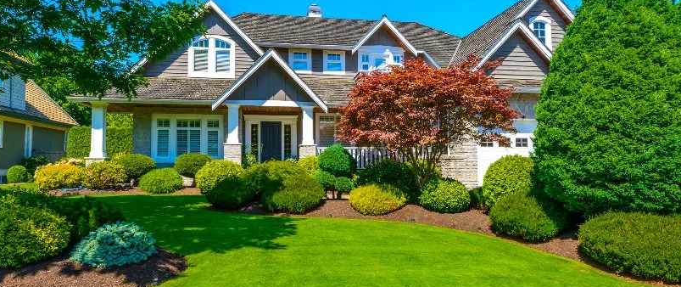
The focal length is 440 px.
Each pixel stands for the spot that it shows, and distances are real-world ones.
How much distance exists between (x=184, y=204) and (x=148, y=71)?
813cm

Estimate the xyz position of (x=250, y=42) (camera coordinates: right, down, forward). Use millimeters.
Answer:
(-3920, -4417, 18955)

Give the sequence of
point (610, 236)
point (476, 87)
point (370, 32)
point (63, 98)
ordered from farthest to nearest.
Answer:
point (63, 98) → point (370, 32) → point (476, 87) → point (610, 236)

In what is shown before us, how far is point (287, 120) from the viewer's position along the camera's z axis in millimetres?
19625

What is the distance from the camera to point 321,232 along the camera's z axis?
9496 mm

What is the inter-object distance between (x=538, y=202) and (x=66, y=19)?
966 centimetres

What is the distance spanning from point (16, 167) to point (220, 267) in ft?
62.1

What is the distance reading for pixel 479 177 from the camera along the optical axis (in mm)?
13884

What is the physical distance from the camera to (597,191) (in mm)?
7687

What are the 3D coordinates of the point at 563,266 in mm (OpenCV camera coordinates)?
(3836, 2109, 7656)

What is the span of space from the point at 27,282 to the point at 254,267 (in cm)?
295

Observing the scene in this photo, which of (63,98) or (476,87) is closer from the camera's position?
(476,87)

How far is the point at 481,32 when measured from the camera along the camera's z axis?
2194 centimetres

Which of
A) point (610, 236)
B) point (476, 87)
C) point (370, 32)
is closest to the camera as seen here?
point (610, 236)

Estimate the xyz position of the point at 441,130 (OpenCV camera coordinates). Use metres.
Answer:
(2.66, -0.35, 11.65)

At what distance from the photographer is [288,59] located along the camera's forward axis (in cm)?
2020

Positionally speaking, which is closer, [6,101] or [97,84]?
[97,84]

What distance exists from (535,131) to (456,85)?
238 centimetres

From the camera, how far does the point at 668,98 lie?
731 centimetres

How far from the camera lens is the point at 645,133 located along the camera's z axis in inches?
286

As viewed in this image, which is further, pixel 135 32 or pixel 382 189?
pixel 382 189

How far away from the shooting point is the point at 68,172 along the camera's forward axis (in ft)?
50.1

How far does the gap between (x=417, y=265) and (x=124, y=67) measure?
716cm
